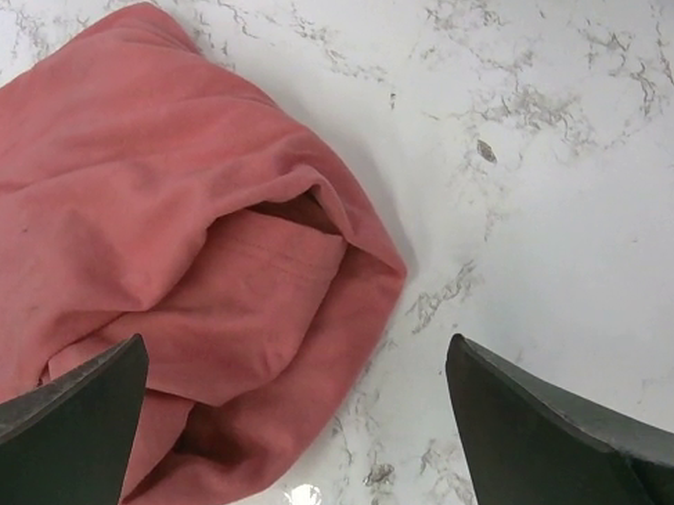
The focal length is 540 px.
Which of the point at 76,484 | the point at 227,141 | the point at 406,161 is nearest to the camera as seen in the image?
the point at 76,484

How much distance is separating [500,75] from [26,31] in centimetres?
33.7

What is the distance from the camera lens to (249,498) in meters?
0.232

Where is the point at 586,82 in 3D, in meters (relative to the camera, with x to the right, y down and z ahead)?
(0.111, -0.076, 0.252)

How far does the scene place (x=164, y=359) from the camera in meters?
0.217

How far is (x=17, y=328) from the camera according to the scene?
0.233m

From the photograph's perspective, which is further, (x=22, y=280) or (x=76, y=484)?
(x=22, y=280)

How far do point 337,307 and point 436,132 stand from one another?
99 millimetres

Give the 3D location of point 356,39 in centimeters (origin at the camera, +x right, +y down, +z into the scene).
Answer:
(1.0, -11.4, 29.6)

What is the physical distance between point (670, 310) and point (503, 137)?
100 millimetres

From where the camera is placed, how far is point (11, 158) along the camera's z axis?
308 mm

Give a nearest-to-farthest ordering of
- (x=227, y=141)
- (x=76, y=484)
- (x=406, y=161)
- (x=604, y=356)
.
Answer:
(x=76, y=484) < (x=604, y=356) < (x=227, y=141) < (x=406, y=161)

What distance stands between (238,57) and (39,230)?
0.148m

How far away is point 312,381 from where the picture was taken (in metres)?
0.225

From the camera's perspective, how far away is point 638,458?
0.230 feet

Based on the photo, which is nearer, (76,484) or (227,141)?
(76,484)

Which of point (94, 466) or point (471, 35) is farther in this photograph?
point (471, 35)

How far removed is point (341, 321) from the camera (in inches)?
9.16

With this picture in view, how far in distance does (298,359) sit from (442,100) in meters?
0.143

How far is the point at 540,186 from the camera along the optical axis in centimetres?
24.2

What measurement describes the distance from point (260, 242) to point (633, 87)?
175mm

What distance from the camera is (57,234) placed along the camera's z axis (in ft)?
0.818

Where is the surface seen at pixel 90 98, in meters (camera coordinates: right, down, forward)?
(-0.133, -0.083, 0.286)
